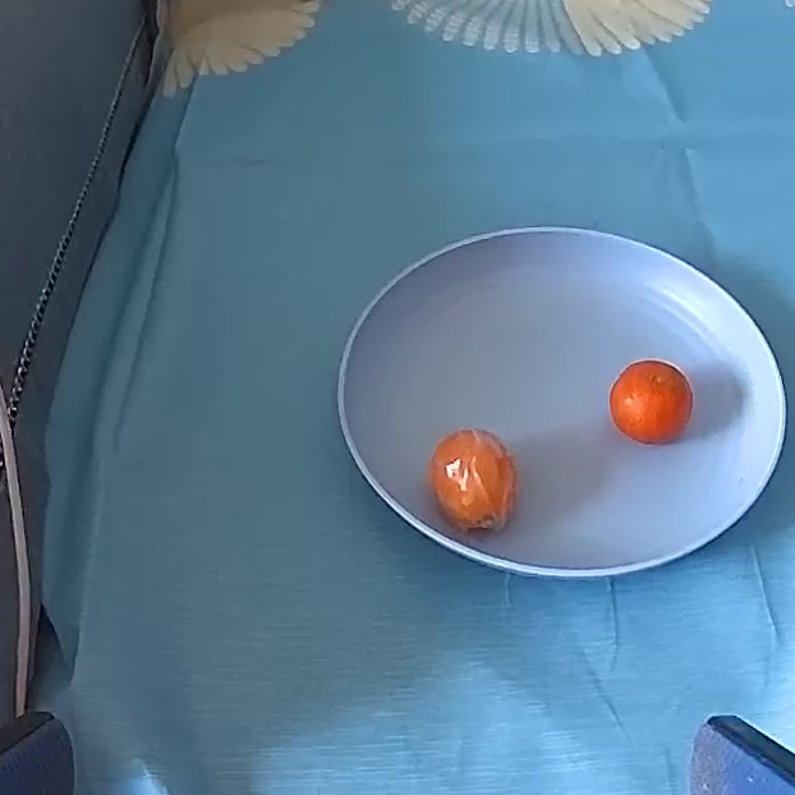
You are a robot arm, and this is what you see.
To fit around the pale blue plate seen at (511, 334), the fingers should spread 19.7 centimetres.
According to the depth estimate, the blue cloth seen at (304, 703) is 35.5 centimetres from the camera.
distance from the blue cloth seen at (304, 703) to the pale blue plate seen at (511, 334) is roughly 20.0 centimetres
